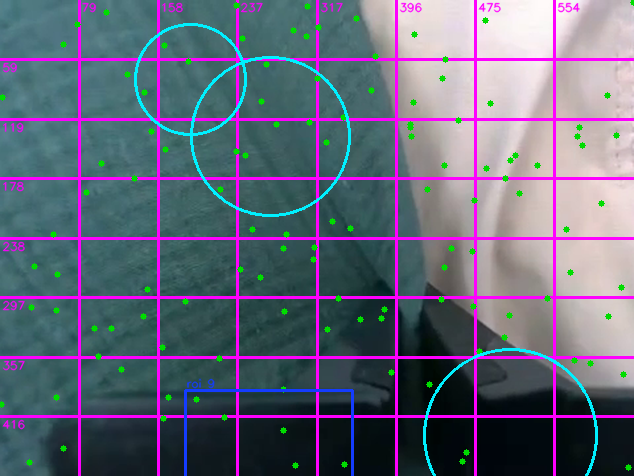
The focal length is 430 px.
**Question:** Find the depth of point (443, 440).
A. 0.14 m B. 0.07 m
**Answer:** B

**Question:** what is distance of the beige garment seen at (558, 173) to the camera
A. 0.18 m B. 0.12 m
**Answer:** B

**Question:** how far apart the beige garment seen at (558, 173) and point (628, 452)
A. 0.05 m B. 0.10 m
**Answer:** B

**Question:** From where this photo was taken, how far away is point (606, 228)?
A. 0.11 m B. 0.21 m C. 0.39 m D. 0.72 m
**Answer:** A

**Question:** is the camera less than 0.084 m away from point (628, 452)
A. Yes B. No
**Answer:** A

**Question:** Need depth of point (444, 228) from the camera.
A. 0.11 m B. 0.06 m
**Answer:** A

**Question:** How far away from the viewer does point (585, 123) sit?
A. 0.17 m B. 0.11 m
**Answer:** B

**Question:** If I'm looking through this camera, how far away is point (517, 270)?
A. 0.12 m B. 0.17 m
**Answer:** A

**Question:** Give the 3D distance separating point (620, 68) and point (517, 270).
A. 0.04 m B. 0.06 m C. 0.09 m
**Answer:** B

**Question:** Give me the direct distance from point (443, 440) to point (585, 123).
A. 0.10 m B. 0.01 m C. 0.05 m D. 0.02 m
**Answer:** A

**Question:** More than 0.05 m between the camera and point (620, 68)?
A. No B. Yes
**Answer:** B

